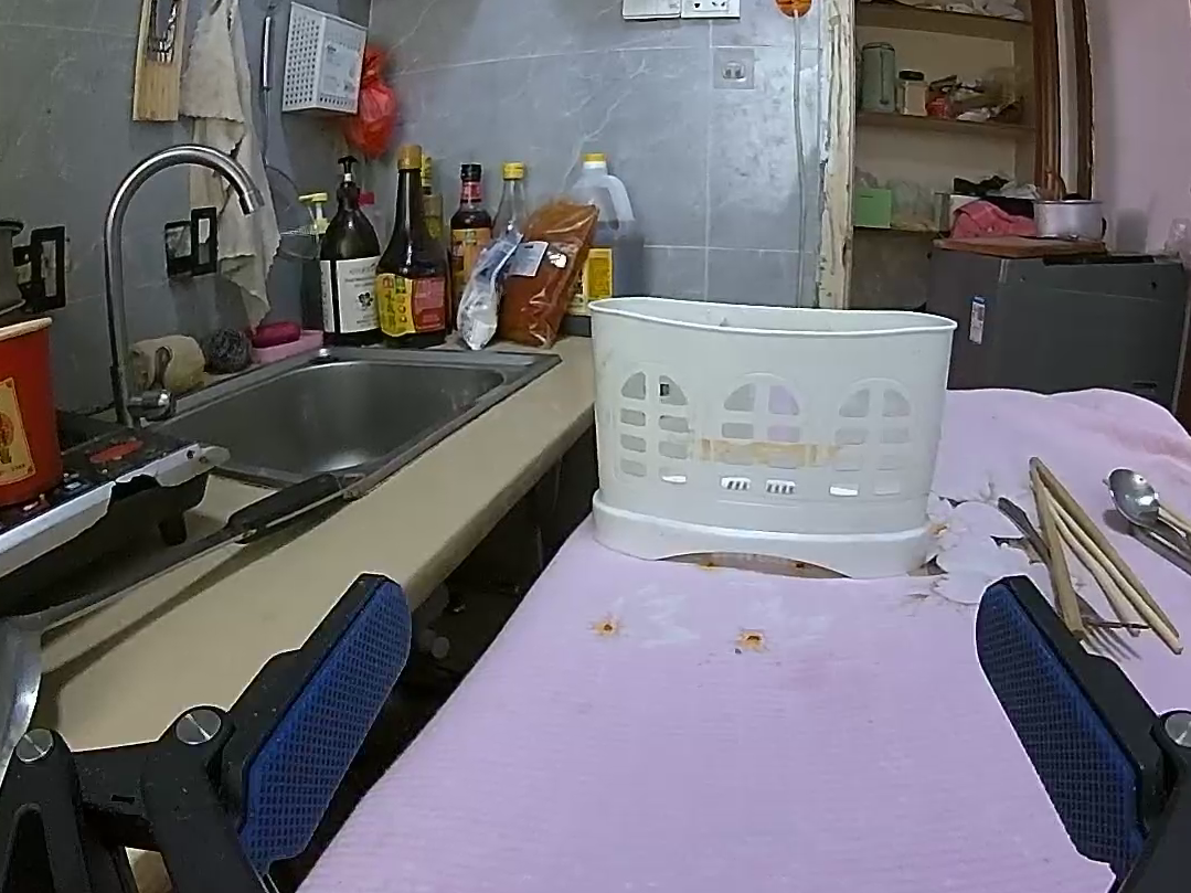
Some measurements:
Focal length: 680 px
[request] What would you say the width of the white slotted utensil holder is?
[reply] 17.9 centimetres
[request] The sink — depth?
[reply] 79.2 centimetres
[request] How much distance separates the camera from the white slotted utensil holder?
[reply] 32.3 centimetres
